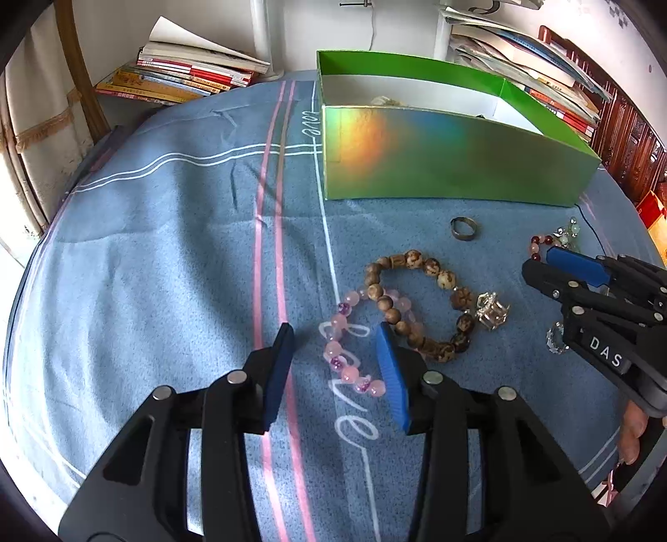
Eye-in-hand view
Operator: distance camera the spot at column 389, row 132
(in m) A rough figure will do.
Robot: 0.13 metres, roughly.
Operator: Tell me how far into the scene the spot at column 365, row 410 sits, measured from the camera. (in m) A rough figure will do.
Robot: Depth: 0.11 metres.
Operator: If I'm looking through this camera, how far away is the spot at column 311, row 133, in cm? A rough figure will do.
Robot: The spot at column 311, row 133 sits about 23 centimetres away.
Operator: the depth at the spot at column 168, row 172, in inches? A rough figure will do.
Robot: It's about 8 inches away.
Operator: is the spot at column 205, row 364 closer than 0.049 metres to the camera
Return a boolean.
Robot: False
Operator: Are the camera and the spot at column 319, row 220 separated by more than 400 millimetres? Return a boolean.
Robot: False
